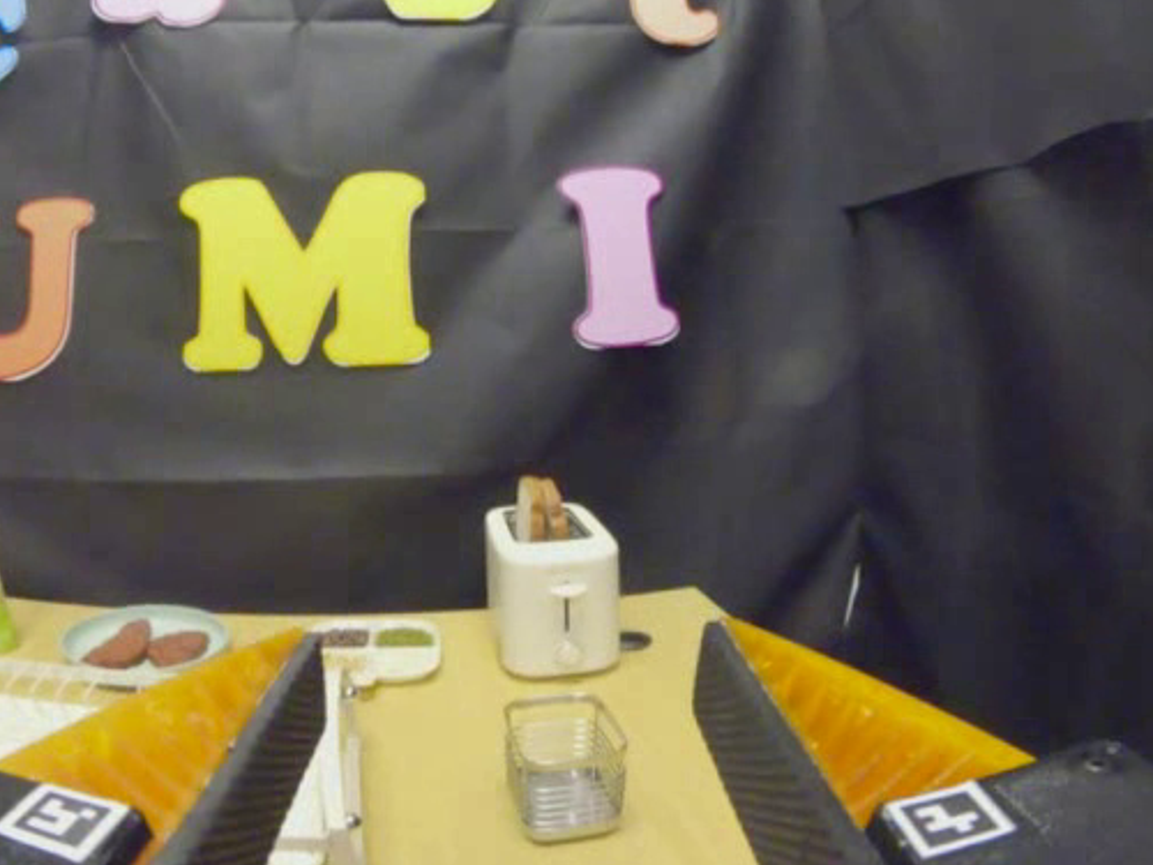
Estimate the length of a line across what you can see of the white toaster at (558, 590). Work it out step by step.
Physical size ≈ 13.1 cm
Edge pixels: (487, 594), (616, 587)
Size in pixels = √((616 - 487)² + (594 - 587)²) = 129 px
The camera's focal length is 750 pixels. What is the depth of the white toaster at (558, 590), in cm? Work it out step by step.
Distance from the camera = focal length · physical size / size in pixels = 750 · 13.1 / 129 = 76.2 cm
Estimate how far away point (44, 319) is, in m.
0.925
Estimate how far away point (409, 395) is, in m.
1.038
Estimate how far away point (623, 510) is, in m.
1.097
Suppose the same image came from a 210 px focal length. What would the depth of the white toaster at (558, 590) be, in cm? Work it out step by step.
Distance from the camera = focal length · physical size / size in pixels = 210 · 13.1 / 129 = 21.3 cm
